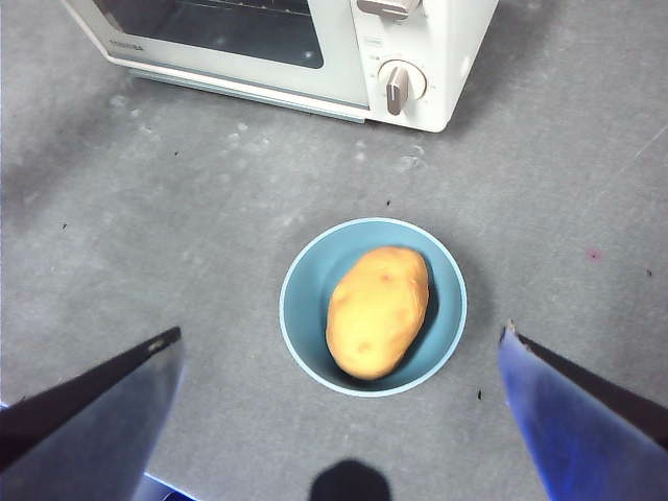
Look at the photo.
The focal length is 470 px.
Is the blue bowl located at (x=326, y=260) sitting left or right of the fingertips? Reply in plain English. Looks like left.
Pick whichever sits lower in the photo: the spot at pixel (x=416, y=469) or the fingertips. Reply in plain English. In the photo, the spot at pixel (x=416, y=469) appears lower than the fingertips.
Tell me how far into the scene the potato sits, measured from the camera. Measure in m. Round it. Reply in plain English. Somewhere near 0.30 m.
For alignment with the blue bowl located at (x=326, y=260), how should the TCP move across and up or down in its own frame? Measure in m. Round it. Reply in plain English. Move the gripper 0.01 m left and 0.06 m down.
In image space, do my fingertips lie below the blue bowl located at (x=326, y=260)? Yes.
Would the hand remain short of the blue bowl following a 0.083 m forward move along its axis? Yes.
